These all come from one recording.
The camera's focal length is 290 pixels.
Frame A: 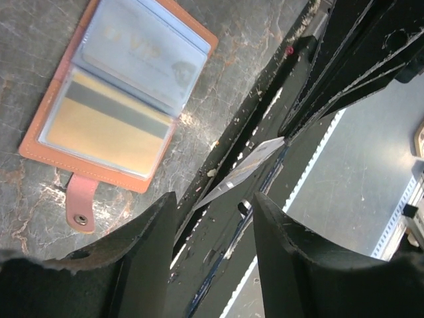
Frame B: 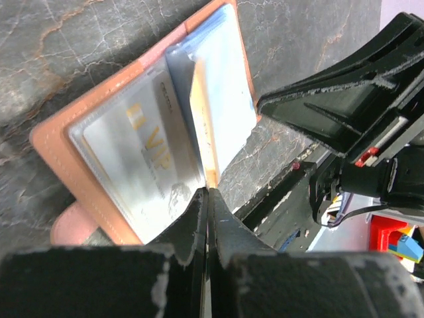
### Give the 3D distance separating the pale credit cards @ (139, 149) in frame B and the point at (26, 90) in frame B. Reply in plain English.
A straight line from the pale credit cards @ (139, 149) in frame B to the point at (26, 90) in frame B would be 2.3 in long.

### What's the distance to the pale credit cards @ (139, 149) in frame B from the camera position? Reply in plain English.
The pale credit cards @ (139, 149) in frame B lies at roughly 6.1 in from the camera.

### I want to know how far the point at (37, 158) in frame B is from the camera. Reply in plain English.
The point at (37, 158) in frame B is at a depth of 4.8 in.

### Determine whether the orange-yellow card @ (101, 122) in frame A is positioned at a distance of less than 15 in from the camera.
Yes

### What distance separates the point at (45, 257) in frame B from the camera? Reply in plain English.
The range from the camera to the point at (45, 257) in frame B is 1.3 in.

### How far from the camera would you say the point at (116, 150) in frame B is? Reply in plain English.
The picture puts the point at (116, 150) in frame B at a depth of 5.7 in.

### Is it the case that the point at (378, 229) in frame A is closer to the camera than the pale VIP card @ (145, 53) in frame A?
No

